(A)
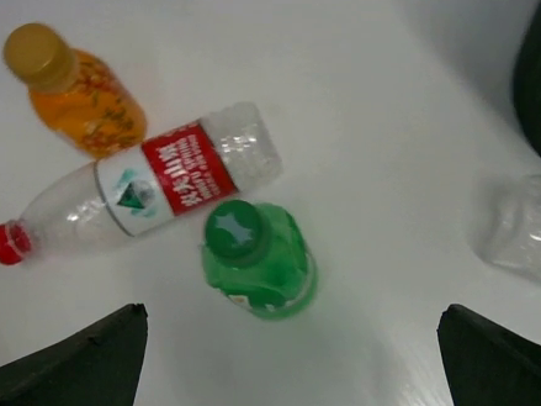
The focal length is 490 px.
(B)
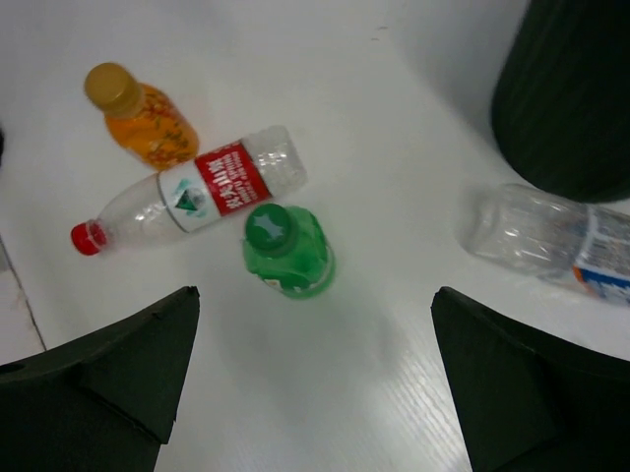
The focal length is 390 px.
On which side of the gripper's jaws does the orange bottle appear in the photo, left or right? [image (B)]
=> left
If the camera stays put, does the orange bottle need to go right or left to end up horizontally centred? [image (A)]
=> right
